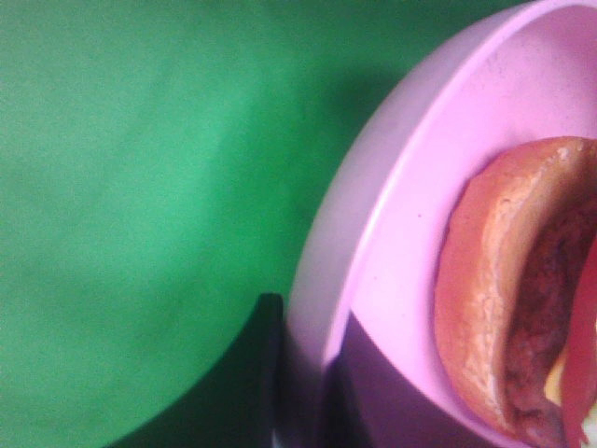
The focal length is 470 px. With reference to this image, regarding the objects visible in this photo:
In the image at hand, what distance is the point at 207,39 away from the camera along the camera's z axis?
0.583ft

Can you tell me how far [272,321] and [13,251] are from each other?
107mm

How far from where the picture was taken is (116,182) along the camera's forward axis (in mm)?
171

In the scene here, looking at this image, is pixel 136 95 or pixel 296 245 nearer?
pixel 136 95

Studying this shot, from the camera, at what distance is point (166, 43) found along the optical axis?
0.170 m

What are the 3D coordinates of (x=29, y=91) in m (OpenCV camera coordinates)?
(-0.086, -0.037, 0.150)

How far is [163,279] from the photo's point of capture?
0.190 metres

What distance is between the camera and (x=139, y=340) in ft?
0.624

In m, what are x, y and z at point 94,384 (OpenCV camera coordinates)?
(-0.080, 0.069, 0.184)

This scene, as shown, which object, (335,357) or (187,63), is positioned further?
(187,63)

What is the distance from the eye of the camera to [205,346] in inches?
8.20

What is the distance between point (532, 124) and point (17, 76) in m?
0.169

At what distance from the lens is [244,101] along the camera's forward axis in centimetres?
19.1

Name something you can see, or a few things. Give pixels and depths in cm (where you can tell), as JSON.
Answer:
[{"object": "plate", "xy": [410, 215], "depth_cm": 14.3}, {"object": "burger", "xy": [504, 290]}]

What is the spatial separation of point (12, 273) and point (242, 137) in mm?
96

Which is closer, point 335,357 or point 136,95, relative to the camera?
point 335,357

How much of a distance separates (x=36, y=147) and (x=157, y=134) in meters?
0.040

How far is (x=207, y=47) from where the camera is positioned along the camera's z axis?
0.178m
